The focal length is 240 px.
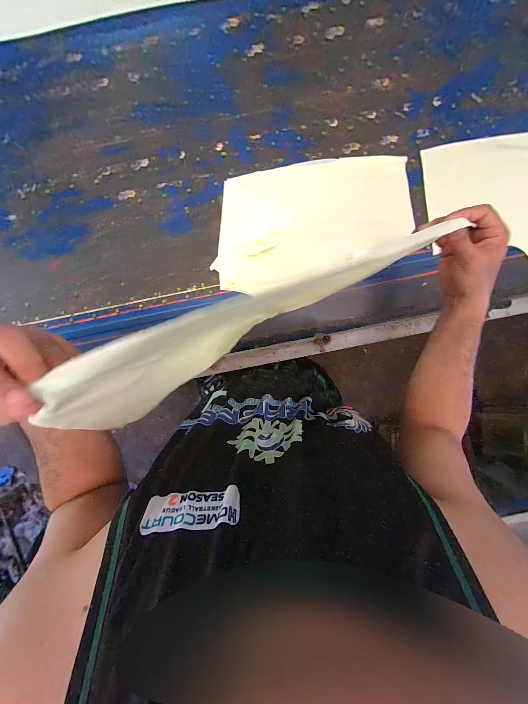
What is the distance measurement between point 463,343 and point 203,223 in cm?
51.4

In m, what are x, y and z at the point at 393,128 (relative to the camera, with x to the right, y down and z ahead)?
(0.252, -0.434, 0.475)

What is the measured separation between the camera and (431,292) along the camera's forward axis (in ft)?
1.714

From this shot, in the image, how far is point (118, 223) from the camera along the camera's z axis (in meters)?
0.501

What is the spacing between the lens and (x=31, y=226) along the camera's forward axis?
500mm

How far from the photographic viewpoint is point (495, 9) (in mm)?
459

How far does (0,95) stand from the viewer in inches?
18.85

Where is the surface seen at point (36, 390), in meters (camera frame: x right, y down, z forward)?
(-0.177, 0.030, 0.190)

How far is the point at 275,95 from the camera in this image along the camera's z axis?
473mm

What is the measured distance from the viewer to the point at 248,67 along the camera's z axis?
0.466 metres

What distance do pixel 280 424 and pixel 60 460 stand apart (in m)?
0.294

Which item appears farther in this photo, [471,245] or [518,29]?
[518,29]

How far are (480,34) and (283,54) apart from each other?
377 mm

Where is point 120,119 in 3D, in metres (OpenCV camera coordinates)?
(-0.277, -0.448, 0.471)

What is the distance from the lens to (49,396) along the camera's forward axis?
20.1 cm

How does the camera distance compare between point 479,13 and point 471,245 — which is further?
point 479,13

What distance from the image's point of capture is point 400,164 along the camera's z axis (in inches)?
18.91

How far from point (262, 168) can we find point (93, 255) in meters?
0.388

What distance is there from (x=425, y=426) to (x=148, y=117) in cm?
76.1

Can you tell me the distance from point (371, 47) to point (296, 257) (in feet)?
1.350
